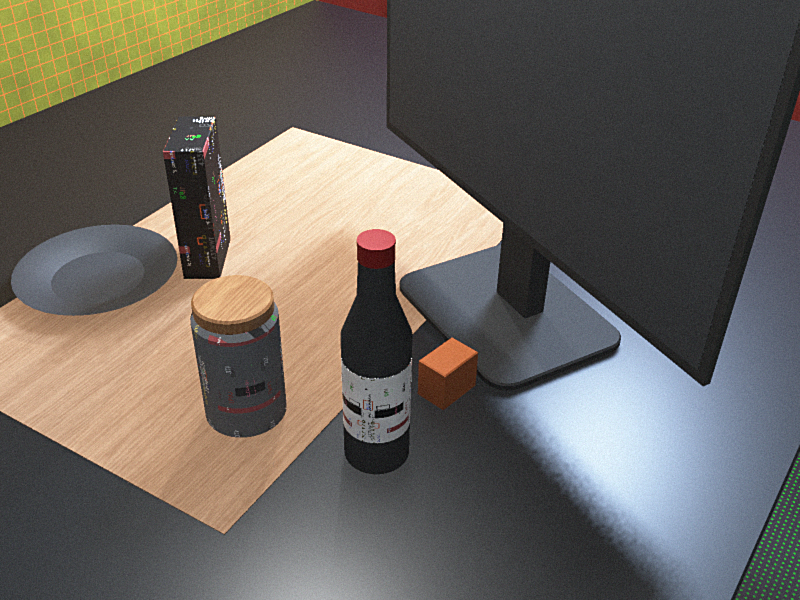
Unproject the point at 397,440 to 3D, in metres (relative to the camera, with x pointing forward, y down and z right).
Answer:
(0.765, 0.123, -0.002)

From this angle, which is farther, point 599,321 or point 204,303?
point 599,321

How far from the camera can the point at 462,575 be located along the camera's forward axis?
697mm

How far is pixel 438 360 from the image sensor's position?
2.747ft

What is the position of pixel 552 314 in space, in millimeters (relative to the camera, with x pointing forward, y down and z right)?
(955, 16, 167)

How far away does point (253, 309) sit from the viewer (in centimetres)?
74.2

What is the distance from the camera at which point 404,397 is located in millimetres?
741

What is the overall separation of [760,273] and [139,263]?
742 millimetres

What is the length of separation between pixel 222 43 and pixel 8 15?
427mm

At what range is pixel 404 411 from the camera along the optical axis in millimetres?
752

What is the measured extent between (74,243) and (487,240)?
0.504 metres

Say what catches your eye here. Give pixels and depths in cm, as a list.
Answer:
- block (447, 373): 82.3 cm
- bottle (376, 362): 70.2 cm

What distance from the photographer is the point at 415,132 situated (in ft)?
3.369

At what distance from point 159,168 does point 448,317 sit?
52.6 centimetres

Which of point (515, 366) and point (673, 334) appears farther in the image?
point (515, 366)

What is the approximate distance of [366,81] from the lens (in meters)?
1.490

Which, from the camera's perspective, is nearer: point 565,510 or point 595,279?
point 565,510

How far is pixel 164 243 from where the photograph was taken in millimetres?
1045
